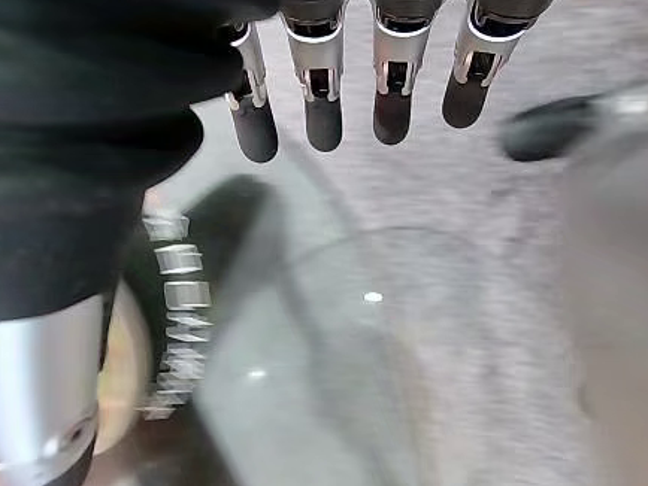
- the spot at pixel (182, 154) or the spot at pixel (503, 358) farther away: spot at pixel (503, 358)
- d_depth(the spot at pixel (460, 479), the spot at pixel (32, 336)) (cm): 65.8
- closest to lens, the spot at pixel (535, 255) or the spot at pixel (374, 261): spot at pixel (535, 255)
- distance from camera to the spot at pixel (321, 33) (cm): 12.4
- true distance the spot at pixel (32, 336) to the spot at pixel (374, 261) (cm): 66.2
- Distance (the spot at pixel (321, 33), the spot at pixel (460, 479)) (cm): 78.1
